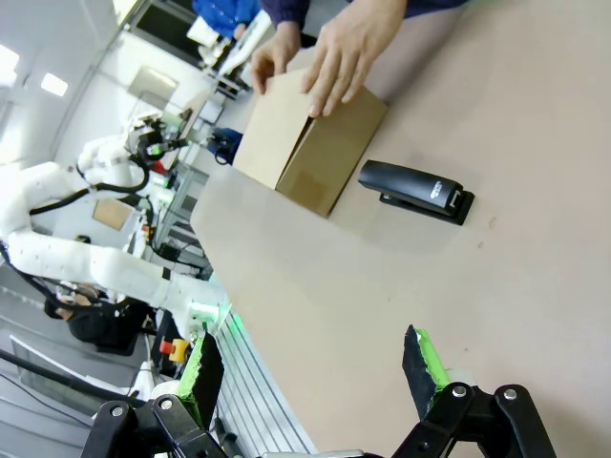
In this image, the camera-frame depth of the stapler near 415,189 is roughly 31.0 centimetres.
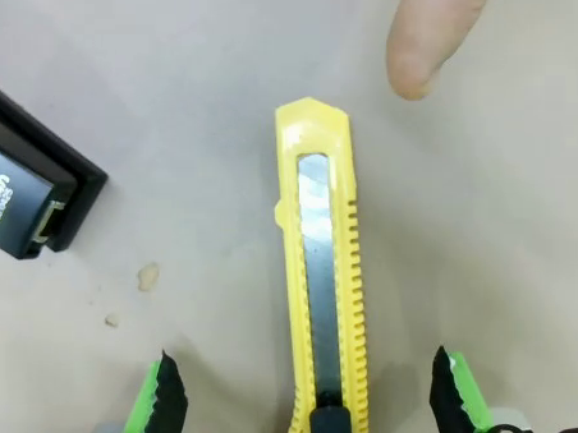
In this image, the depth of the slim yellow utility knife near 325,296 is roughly 14.7 centimetres.
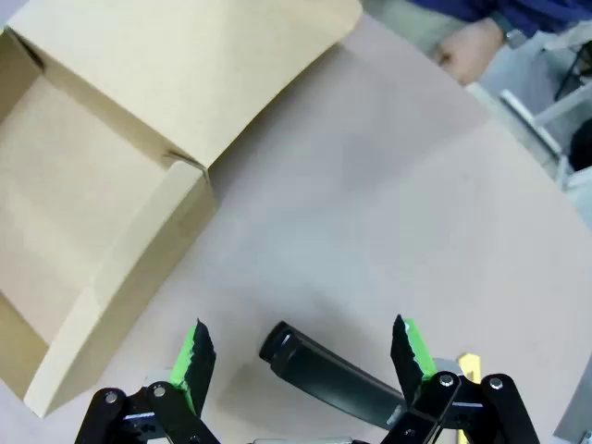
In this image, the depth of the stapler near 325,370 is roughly 20.0 centimetres.
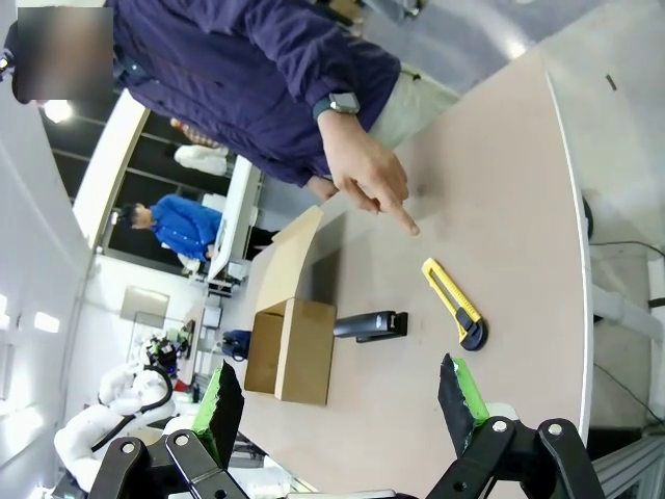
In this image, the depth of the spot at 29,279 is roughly 293.5 centimetres.
